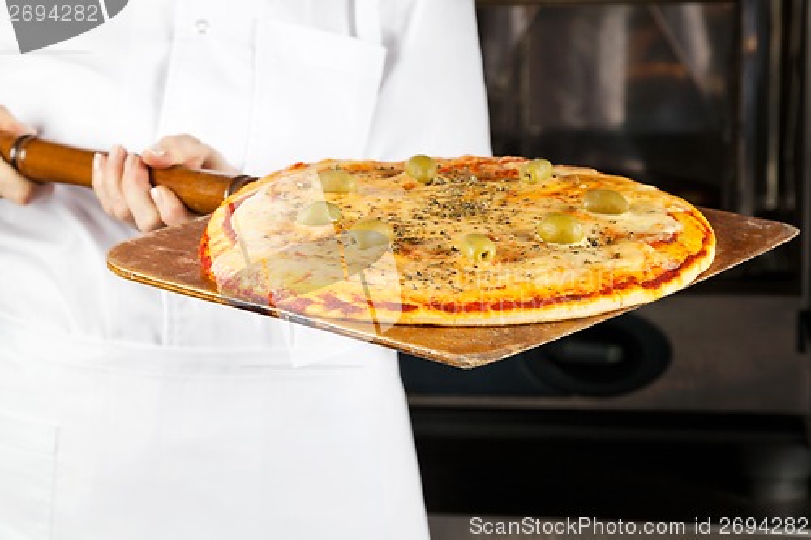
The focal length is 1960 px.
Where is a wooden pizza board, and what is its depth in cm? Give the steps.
Pixel: (419, 341)
Opposite edges: (117, 273), (793, 234)
Size in the image = √((793 − 117)² + (273 − 234)²) = 677 px
Real size ≈ 41.3 cm
Depth = focal length × real size ÷ size in the image = 1960 × 41.3 ÷ 677 = 119.6 cm
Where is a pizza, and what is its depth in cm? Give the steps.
Pixel: (453, 244)
Opposite edges: (205, 244), (711, 244)
Size in the image = 711 − 205 = 506 px
Real size ≈ 31.5 cm
Depth = focal length × real size ÷ size in the image = 1960 × 31.5 ÷ 506 = 122.0 cm
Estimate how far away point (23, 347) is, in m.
1.51
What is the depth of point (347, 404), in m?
1.51
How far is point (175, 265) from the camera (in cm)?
120.8
